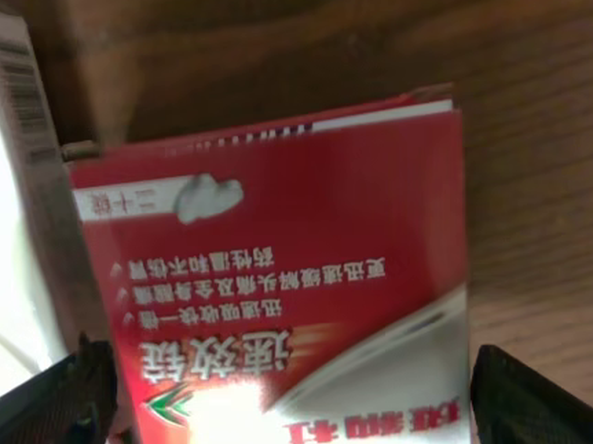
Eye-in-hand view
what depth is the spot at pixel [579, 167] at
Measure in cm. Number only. 10.9
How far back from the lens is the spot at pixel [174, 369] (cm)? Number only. 8.5
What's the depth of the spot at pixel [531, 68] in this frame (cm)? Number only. 10.3
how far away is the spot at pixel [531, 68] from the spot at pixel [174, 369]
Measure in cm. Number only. 10.3
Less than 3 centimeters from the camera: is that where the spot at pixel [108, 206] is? No.
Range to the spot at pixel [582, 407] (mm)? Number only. 66
